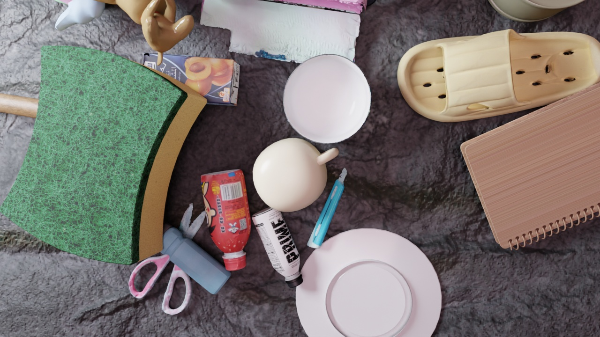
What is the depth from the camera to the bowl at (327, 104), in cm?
57.1
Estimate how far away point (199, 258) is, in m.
0.59
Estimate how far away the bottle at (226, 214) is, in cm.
60.1
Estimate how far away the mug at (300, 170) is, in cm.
56.7
